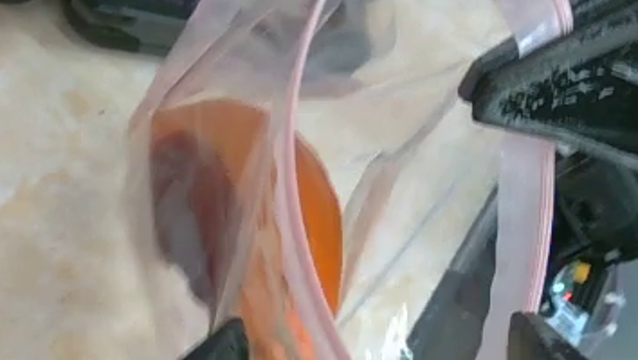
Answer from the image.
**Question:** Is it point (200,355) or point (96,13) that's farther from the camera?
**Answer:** Point (96,13).

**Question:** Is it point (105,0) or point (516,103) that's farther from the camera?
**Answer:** Point (105,0).

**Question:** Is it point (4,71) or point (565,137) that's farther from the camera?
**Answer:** Point (4,71).

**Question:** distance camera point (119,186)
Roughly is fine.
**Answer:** Roughly 511 mm.

